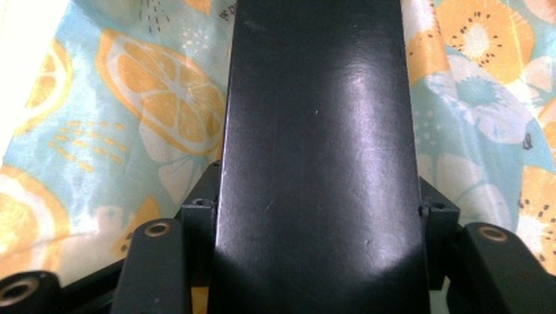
measured depth of the spot at (x=88, y=245): 10.8 centimeters
dist the spot at (x=34, y=56) to the spot at (x=113, y=136): 6.2 centimeters
the spot at (x=311, y=172) camera range: 7.4 centimeters
depth reading for the spot at (x=226, y=240): 7.0 centimeters
the spot at (x=113, y=136) distance from viewpoint: 13.0 centimeters
